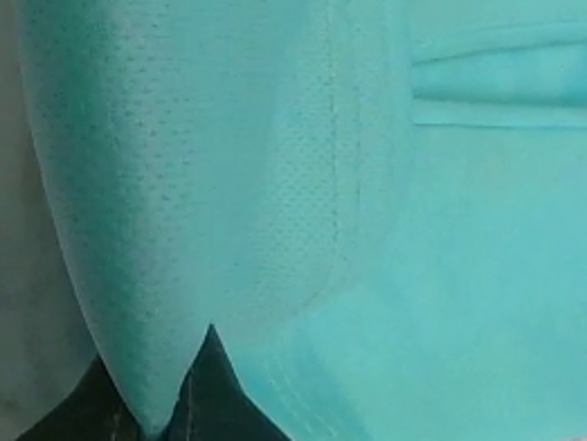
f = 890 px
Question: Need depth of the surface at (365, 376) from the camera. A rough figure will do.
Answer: Approx. 20 centimetres

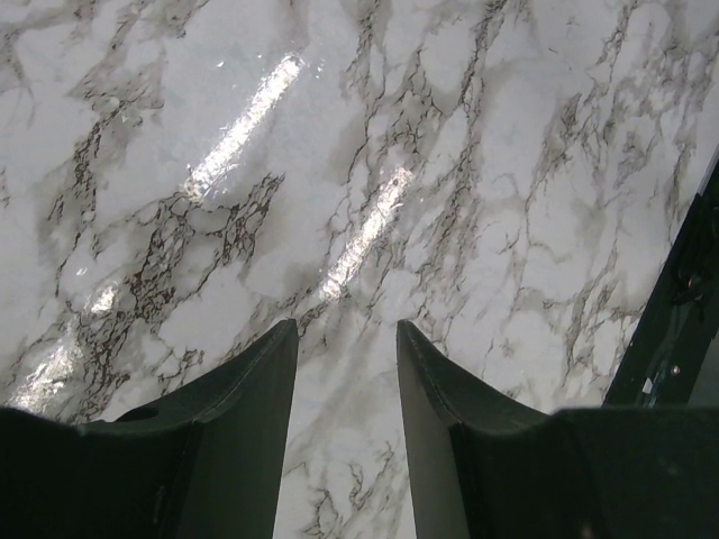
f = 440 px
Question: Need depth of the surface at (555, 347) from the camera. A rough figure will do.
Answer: Approx. 40 centimetres

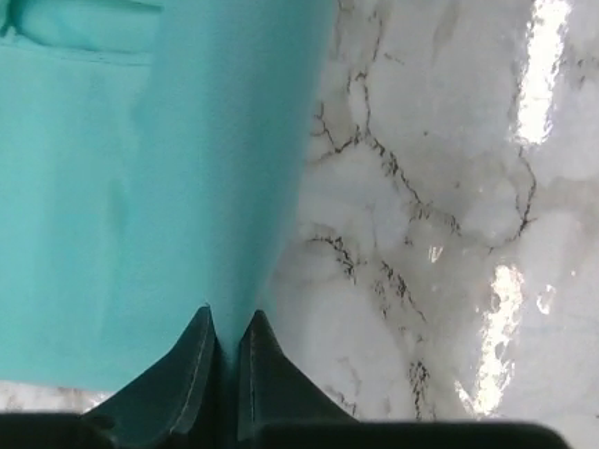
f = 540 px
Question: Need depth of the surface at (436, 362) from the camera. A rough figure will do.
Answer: Approx. 18 centimetres

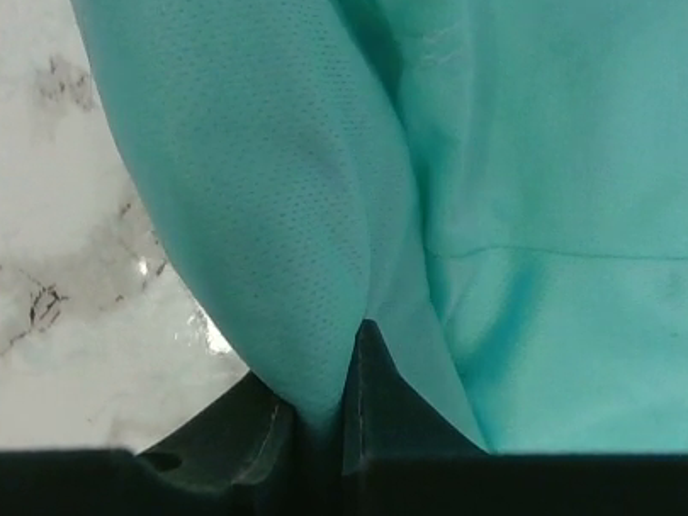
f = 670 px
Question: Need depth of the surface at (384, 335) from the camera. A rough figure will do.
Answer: Approx. 15 centimetres

